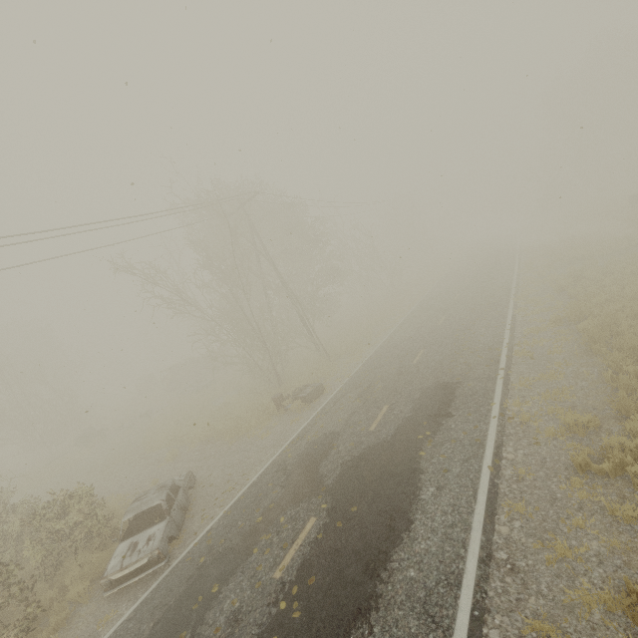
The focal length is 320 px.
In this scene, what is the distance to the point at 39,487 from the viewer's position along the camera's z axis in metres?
22.0

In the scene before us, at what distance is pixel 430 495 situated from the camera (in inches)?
277

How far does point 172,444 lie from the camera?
1903cm

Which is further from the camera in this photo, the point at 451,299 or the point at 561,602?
the point at 451,299

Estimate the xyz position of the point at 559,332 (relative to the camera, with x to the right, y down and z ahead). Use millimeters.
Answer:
(9133, 511, 12102)

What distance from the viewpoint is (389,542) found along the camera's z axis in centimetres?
632

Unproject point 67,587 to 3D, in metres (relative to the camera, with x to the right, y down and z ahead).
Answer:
(-7.61, 8.12, 9.64)

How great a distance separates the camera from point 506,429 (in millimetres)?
8289

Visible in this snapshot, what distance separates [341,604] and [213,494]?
23.5ft

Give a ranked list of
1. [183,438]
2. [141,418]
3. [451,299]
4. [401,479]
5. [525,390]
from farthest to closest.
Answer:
1. [141,418]
2. [451,299]
3. [183,438]
4. [525,390]
5. [401,479]

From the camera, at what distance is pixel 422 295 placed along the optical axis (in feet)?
98.0

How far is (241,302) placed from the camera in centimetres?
2005

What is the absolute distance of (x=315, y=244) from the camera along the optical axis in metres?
27.5

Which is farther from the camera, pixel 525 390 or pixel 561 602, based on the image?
pixel 525 390

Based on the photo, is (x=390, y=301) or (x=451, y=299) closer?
(x=451, y=299)

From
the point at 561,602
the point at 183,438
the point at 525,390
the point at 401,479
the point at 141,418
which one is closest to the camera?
the point at 561,602

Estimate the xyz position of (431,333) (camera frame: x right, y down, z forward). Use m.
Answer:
(6.11, 0.79, 17.39)

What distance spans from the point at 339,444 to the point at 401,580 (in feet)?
16.5

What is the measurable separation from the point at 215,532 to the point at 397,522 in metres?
5.31
